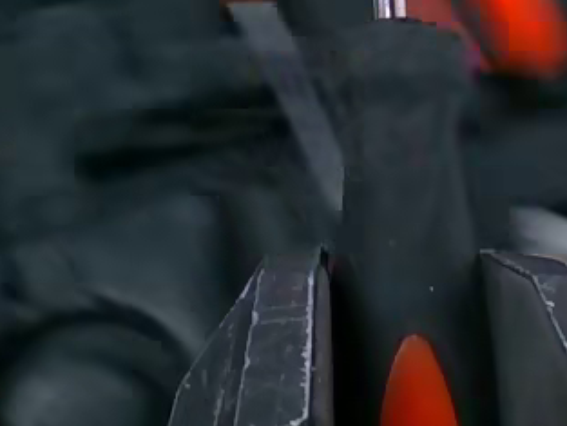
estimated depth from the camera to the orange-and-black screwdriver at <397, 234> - 0.10 m.
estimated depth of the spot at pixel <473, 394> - 0.09 m.
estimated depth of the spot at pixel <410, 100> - 0.11 m.
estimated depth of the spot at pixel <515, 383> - 0.08 m.
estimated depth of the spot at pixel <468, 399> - 0.09 m.
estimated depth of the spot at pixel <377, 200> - 0.10 m.
